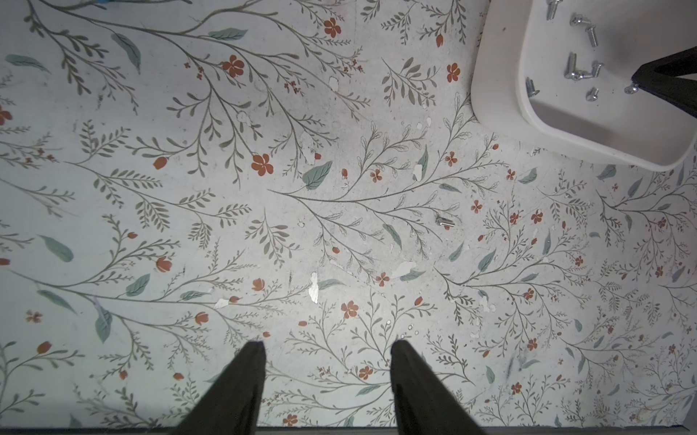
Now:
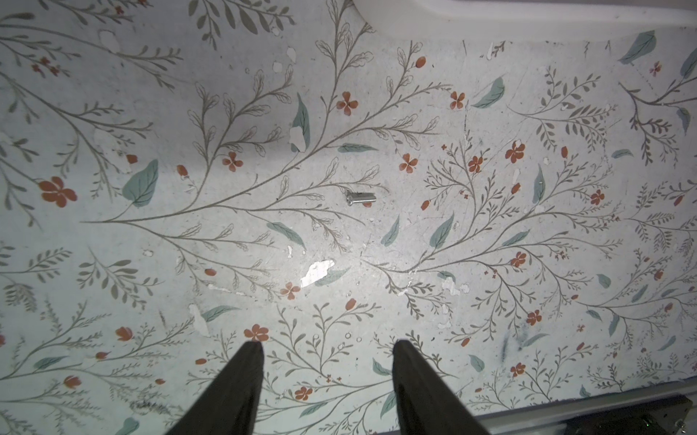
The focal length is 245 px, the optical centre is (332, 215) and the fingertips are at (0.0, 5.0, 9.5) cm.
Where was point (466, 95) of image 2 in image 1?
[516, 173]
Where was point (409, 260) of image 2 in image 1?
[463, 276]
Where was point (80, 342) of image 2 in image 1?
[224, 283]
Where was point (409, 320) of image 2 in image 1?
[453, 324]
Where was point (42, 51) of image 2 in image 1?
[294, 77]
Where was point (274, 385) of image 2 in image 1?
[347, 359]
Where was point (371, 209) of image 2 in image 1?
[448, 231]
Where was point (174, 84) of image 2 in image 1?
[359, 118]
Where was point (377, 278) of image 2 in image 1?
[440, 284]
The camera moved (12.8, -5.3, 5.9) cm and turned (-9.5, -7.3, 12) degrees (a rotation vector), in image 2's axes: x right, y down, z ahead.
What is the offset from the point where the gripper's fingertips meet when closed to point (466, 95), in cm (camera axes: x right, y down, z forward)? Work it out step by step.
In image 1: (516, 173)
Lens distortion: small
With the camera's turn undone = (516, 173) rotated by (9.5, 7.3, -12) degrees = (564, 73)
Shift in x = 564 − 466 = 98 px
Pixels from centre = 564 − 332 = 232 px
Depth = (focal length × move right − pixels from centre × move ahead) ÷ shift = (245 × 12.8 − 232 × 5.9) ÷ 98 = (3136 − 1368.8) ÷ 98 = 1767.2 ÷ 98 = 18.0 cm
Right of the camera ≈ 9.9 cm
Down from the camera ≈ -8.4 cm
From the fingertips = (right, down, depth) − fingertips = (9.9, -8.4, 18.0) − (0.0, 5.0, 9.5) = (9.9, -13.4, 8.5) cm
Would the fingertips close on that exact spot? no
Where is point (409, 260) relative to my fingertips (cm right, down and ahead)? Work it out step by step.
In image 1: (463, 276)
Lens distortion: small
With the camera's turn undone = (463, 276) rotated by (9.5, 7.3, -12) degrees = (510, 204)
Shift in x = 510 − 409 = 101 px
Pixels from centre = 510 − 332 = 178 px
Depth = (focal length × move right − pixels from centre × move ahead) ÷ shift = (245 × 12.8 − 178 × 5.9) ÷ 101 = (3136 − 1050.2) ÷ 101 = 2085.8 ÷ 101 = 20.7 cm
Right of the camera ≈ 6.5 cm
Down from the camera ≈ 3.5 cm
From the fingertips = (right, down, depth) − fingertips = (6.5, 3.5, 20.7) − (0.0, 5.0, 9.5) = (6.5, -1.5, 11.2) cm
Would the fingertips close on that exact spot? no
